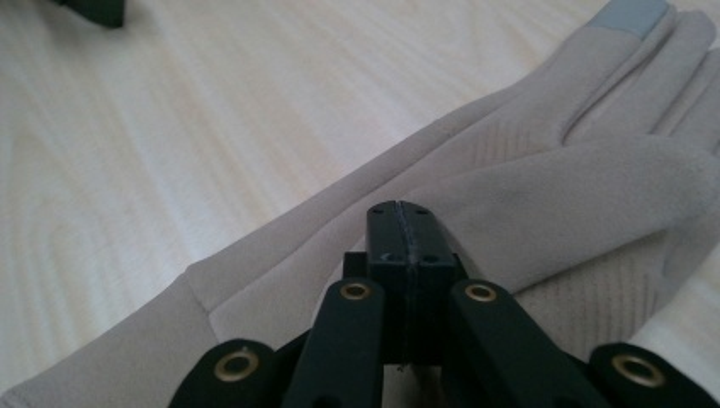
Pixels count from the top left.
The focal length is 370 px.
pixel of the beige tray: no beige tray in view
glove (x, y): 545,170
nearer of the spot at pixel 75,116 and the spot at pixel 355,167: the spot at pixel 355,167
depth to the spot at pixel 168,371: 89 millimetres
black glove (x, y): not in view
